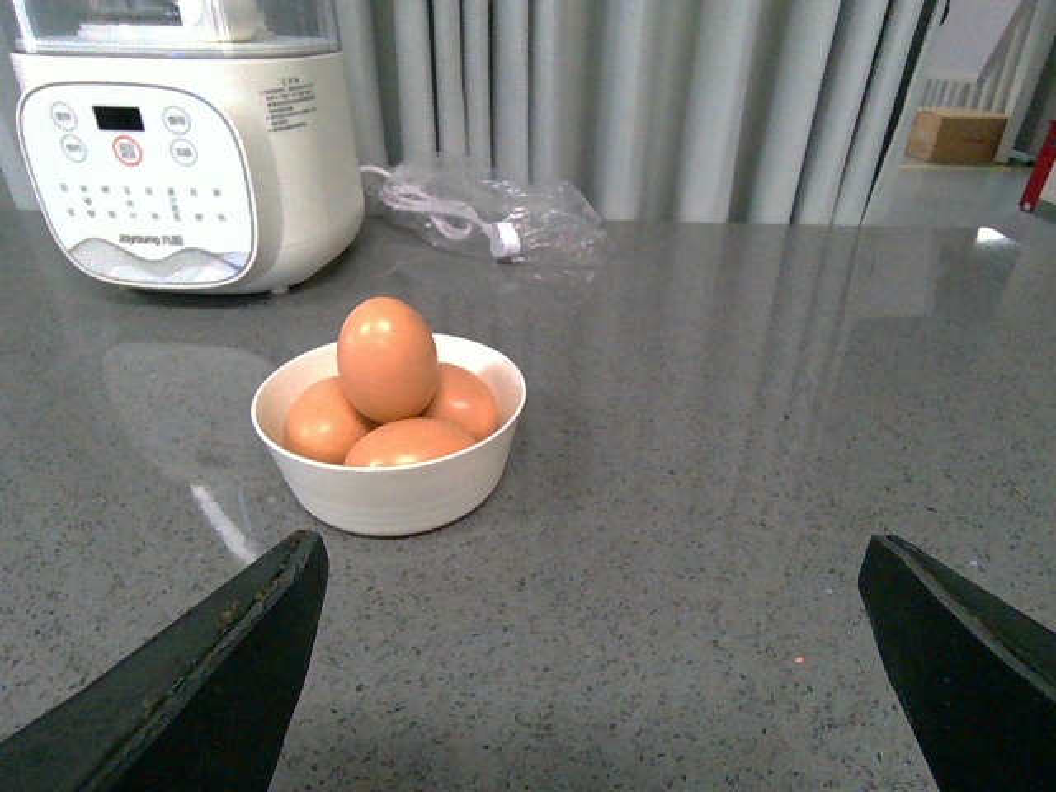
(1) The egg at x=386, y=347: how wide?
a. 0.022 meters b. 0.012 meters c. 0.077 meters d. 0.041 meters
Solution: d
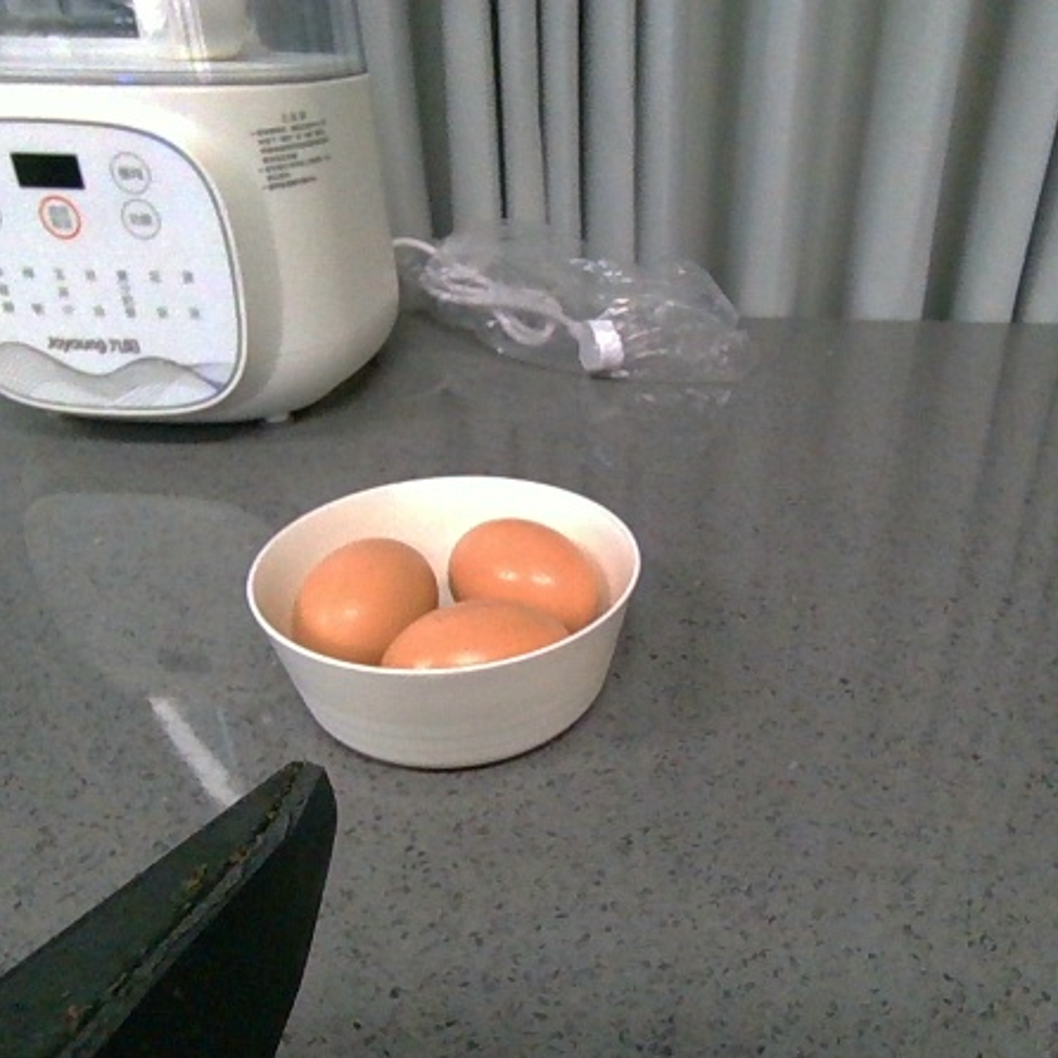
(2) The bowl: how wide?
a. 0.415 meters b. 0.106 meters c. 0.209 meters
Solution: b
